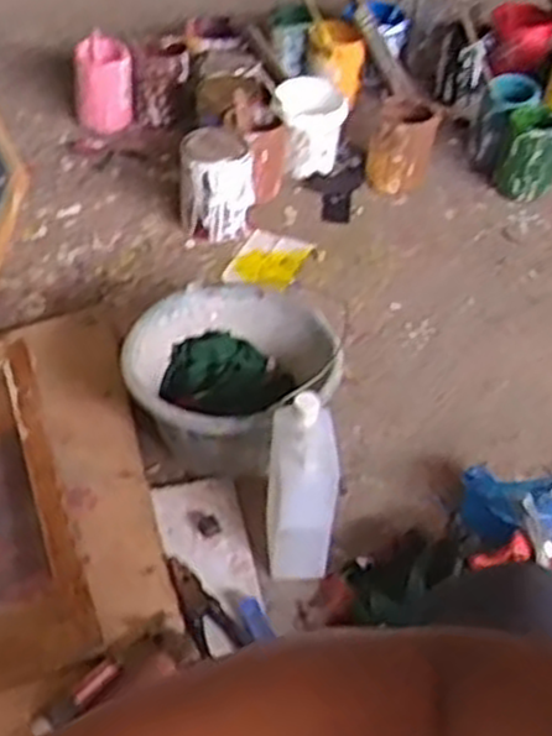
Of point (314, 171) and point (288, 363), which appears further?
point (314, 171)

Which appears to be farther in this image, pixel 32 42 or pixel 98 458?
pixel 32 42

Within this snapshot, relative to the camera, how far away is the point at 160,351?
114.9 centimetres

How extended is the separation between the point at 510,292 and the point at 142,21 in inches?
36.82

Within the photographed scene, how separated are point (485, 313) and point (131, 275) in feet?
1.695

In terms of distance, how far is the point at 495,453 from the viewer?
1.211 metres

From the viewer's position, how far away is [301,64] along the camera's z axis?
1.719m

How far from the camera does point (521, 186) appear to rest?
153.4cm

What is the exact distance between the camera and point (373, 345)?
4.320 ft

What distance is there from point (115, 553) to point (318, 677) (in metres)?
0.729

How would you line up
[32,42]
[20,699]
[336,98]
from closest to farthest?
[20,699] < [336,98] < [32,42]

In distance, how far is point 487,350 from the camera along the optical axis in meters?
1.350

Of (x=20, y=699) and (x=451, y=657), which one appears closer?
(x=451, y=657)

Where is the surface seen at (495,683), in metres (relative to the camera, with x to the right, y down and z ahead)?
(0.077, 0.111, 0.341)

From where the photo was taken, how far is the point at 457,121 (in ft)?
5.550

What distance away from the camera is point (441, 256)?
147.3 cm

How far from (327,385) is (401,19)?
87.9 centimetres

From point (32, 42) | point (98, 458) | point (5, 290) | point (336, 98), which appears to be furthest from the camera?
point (32, 42)

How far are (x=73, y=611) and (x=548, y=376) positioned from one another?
0.672 metres

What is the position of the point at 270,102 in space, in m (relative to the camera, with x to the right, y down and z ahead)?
(-0.009, -0.422, 1.530)

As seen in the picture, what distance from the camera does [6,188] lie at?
143.6 cm

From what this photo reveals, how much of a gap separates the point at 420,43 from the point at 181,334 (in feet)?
2.969

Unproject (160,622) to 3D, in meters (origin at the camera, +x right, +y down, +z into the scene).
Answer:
(-0.119, 0.261, 0.977)
